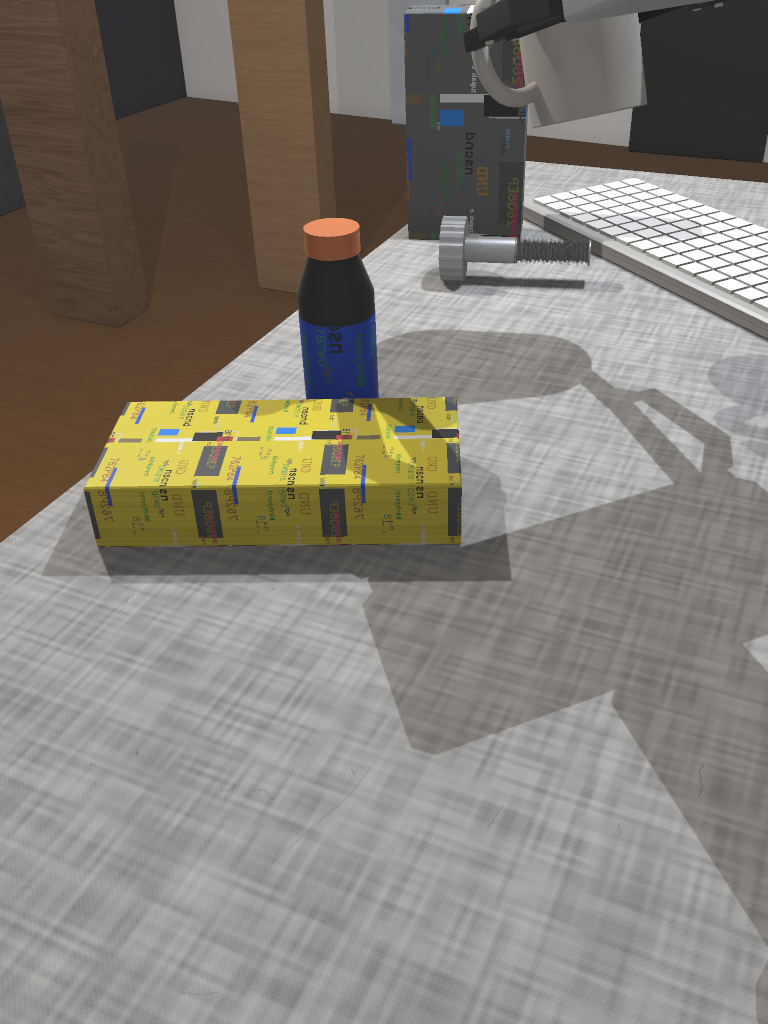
How far does the box at column 280, row 474 lie from the point of view of this shot? In centimetres, please.
roughly 49 centimetres
Using depth, how far is the box at column 280, row 474 from the bolt at column 497, row 249? In centimetres, please.
roughly 35 centimetres
Which of pixel column 726, row 172 and pixel column 198, row 426 is the camera farther from?
pixel column 726, row 172
Between the bottle at column 337, row 314 and the bolt at column 497, row 249, which is further from where the shot was taken?
the bolt
Camera-to-pixel column 354, row 260 range? In centimetres, please.
roughly 54 centimetres
Distance from pixel column 371, row 260 to the bottle at column 337, row 314? In centimetres, please.
roughly 30 centimetres
What's the straight distance from pixel column 726, row 172 over to pixel column 354, row 260? In centimetres, please.
roughly 303 centimetres
